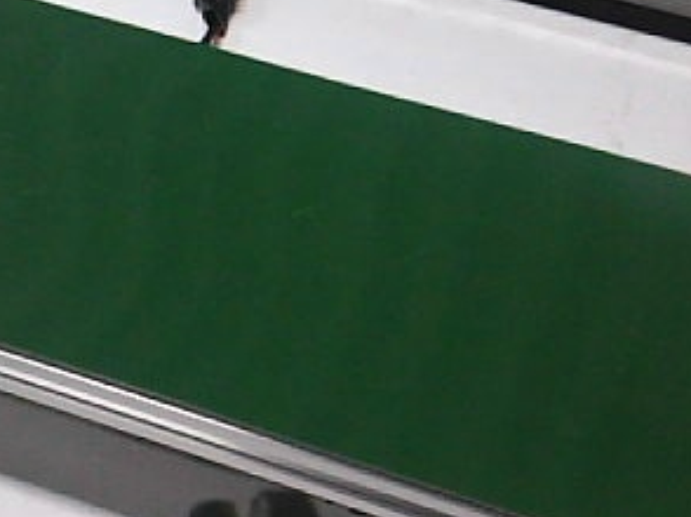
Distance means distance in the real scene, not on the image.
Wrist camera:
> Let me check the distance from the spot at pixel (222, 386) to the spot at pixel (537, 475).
87 mm.
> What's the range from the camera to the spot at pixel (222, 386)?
316 mm.
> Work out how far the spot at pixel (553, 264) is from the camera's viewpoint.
362 mm.
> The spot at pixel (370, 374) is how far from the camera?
326 mm.
